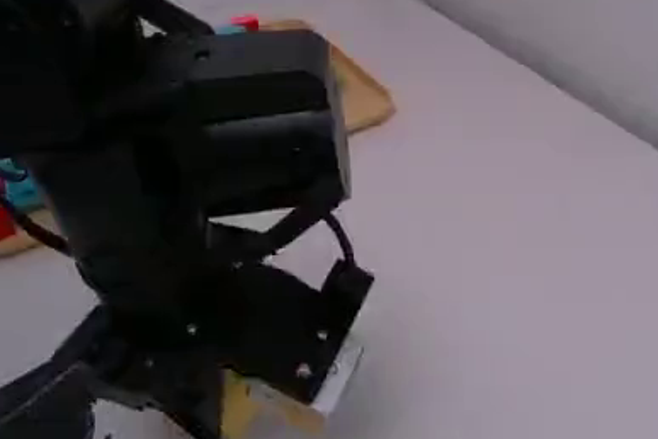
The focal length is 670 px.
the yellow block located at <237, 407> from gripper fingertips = 30.6 centimeters
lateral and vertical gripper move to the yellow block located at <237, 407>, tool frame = left by 9.7 centimeters / down by 21.5 centimeters
